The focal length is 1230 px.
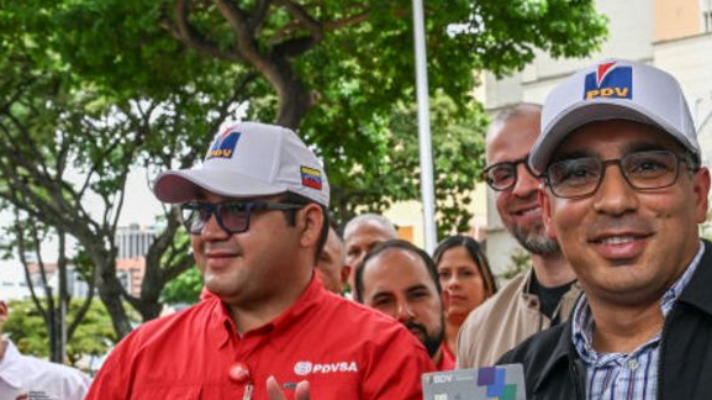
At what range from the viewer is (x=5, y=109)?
899 inches

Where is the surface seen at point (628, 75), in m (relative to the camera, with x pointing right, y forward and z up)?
(0.53, 2.38, 0.24)

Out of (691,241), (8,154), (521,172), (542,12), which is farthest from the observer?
(8,154)

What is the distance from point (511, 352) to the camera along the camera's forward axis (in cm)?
259

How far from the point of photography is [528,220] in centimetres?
414

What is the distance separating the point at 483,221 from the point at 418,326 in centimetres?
3855

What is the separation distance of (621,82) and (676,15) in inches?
1367

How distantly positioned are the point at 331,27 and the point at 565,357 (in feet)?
48.1

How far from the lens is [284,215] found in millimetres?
3511

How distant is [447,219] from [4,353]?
743 inches

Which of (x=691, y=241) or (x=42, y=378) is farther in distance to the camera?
(x=42, y=378)

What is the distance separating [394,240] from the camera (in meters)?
6.23

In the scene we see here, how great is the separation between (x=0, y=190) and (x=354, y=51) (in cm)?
1052

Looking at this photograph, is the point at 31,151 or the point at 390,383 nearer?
the point at 390,383

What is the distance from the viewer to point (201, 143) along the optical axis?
22764 mm

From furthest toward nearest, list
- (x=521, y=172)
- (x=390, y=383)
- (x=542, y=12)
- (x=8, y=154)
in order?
(x=8, y=154)
(x=542, y=12)
(x=521, y=172)
(x=390, y=383)

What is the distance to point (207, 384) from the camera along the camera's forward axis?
332 centimetres

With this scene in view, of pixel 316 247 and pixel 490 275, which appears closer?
pixel 316 247

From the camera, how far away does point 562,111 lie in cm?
238

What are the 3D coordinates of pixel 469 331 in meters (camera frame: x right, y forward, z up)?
(0.39, 4.25, -0.45)

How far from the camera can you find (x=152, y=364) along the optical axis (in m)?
3.44

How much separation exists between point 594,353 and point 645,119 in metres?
0.48

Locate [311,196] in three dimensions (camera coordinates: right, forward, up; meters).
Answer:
(-0.12, 3.60, 0.01)
